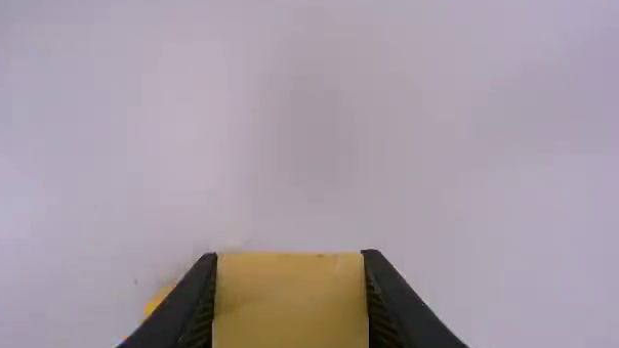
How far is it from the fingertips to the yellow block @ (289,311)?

roughly 0.6 inches

